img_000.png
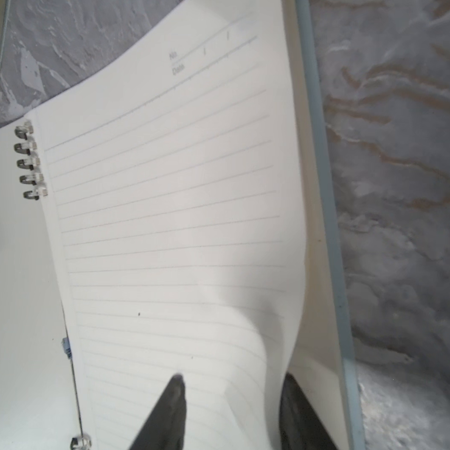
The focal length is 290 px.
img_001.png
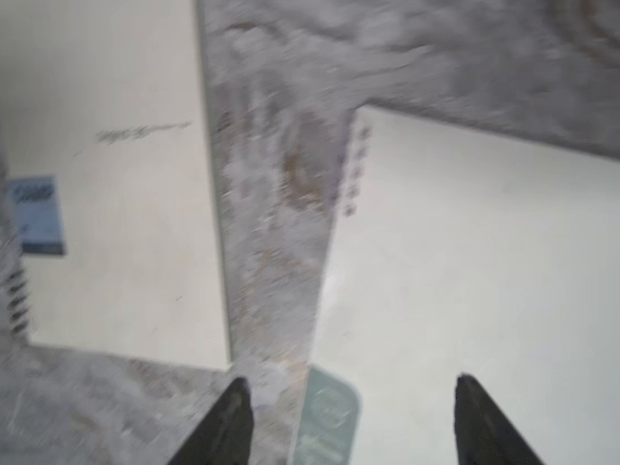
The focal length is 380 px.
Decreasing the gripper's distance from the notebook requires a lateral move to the right.
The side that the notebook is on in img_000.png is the left.
